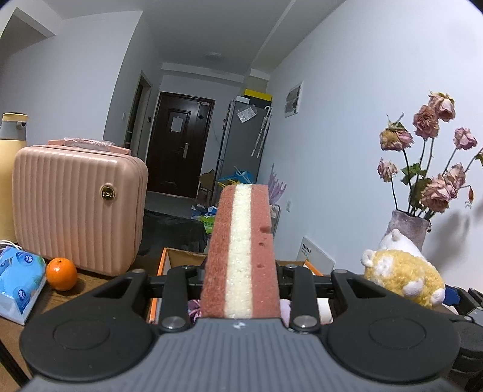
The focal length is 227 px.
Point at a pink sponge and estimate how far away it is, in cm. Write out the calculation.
Location: (241, 250)
Opposite edges: (208, 252), (274, 250)
Apparent size = √((274 − 208)² + (252 − 250)²) = 66 px
Physical size ≈ 3.0 cm
Depth = focal length × physical size / apparent size = 227 × 3.0 / 66 = 10.3 cm
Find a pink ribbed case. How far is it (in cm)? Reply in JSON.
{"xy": [75, 207], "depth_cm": 32.8}
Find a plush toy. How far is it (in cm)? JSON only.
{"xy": [401, 275], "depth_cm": 13.5}
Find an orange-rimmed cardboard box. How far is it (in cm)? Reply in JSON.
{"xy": [176, 258], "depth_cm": 44.7}
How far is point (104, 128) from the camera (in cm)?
215.0
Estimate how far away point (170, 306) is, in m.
0.07
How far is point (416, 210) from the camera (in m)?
0.46
